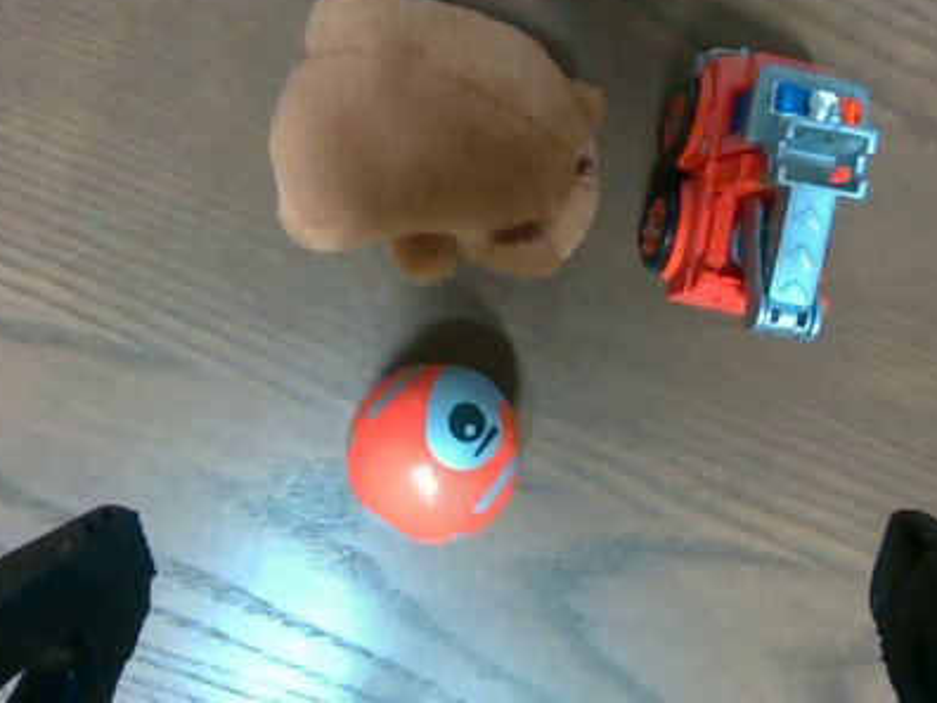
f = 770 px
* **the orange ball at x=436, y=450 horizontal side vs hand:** left
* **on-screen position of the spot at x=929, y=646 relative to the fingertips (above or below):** below
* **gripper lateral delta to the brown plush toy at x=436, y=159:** 1.7 centimetres to the left
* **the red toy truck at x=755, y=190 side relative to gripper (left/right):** right
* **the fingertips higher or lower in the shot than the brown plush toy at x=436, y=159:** lower
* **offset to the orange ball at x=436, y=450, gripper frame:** 1.9 centimetres to the left / 7.8 centimetres down / 11.6 centimetres forward
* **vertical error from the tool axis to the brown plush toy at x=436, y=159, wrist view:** 0.7 centimetres up
